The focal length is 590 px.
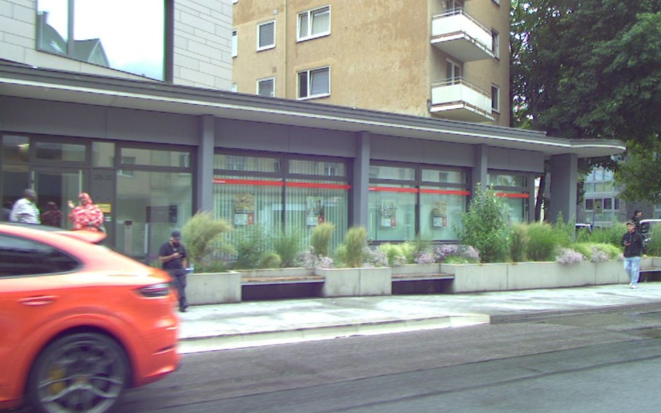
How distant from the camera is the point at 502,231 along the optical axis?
1662cm

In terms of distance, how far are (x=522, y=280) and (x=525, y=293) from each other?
231 cm

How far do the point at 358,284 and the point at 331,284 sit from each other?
0.71m

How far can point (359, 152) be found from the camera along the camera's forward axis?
18187mm

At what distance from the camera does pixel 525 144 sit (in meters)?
22.7

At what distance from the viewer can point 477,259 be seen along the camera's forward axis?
15.5m

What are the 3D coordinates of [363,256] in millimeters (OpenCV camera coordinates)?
(791, 1177, 14441)

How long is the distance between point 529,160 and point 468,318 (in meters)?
13.6

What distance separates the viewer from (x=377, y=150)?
1895 cm

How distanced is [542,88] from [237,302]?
2671 centimetres

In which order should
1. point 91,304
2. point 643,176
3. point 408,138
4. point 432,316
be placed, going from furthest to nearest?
1. point 643,176
2. point 408,138
3. point 432,316
4. point 91,304

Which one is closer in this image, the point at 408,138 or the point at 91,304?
the point at 91,304

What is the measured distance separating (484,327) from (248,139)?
361 inches

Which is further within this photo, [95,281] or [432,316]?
[432,316]

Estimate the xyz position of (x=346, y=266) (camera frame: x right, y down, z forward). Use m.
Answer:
(0.36, 1.28, 13.15)

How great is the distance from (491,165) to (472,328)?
13.5 m

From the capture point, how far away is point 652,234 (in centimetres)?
2120

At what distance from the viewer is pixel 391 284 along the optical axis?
14.5 m

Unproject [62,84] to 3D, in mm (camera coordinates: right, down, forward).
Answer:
(-6029, -2634, 13040)

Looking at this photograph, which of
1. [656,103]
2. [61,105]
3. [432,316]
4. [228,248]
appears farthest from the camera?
[656,103]

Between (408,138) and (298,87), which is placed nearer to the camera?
(408,138)

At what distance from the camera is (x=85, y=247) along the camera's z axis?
489cm

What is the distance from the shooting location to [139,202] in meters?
17.4
